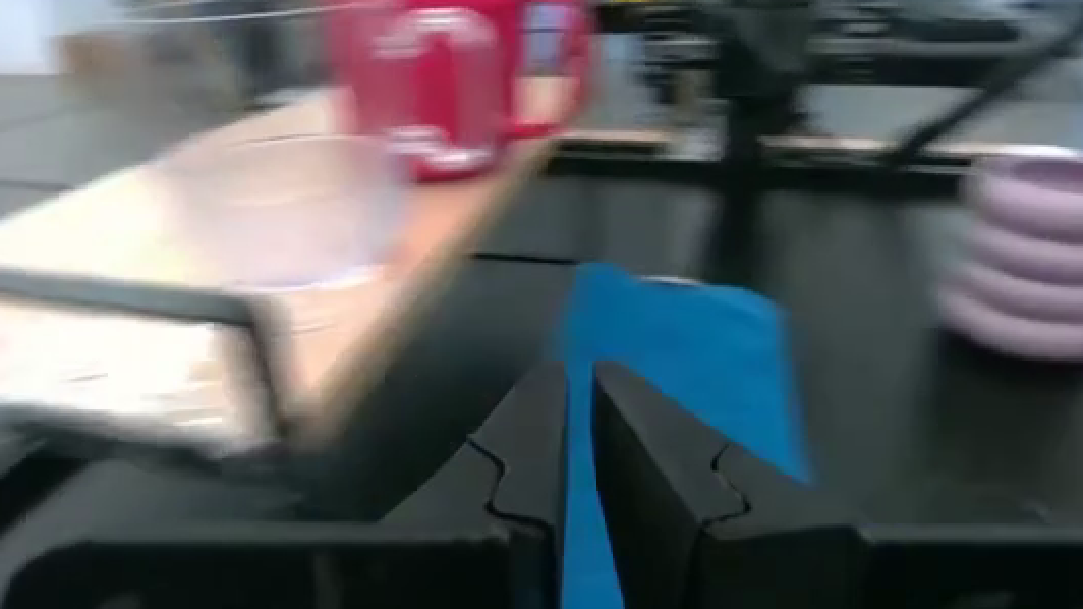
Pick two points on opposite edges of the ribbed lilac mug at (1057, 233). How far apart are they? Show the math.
Actual span ≈ 12.6 cm
Opposite edges: (1033, 357), (1073, 157)
Apparent span = √((1073 - 1033)² + (357 - 157)²) = 204 px
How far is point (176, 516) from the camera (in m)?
0.32
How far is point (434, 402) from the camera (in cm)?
39.0
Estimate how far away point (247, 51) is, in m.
0.15
